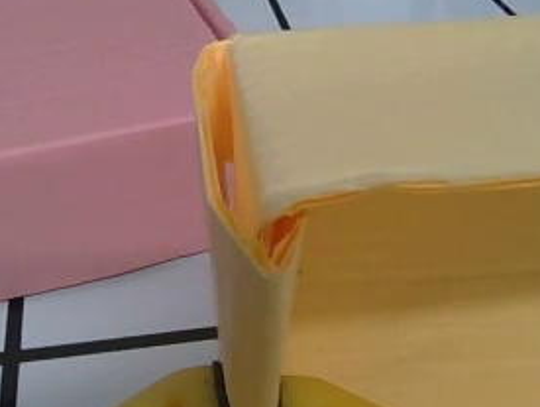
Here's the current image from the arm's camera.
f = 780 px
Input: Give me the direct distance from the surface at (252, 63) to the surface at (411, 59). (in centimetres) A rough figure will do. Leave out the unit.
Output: 2
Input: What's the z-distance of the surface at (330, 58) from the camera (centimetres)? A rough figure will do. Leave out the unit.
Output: 9
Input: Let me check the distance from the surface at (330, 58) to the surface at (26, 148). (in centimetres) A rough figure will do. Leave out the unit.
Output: 11
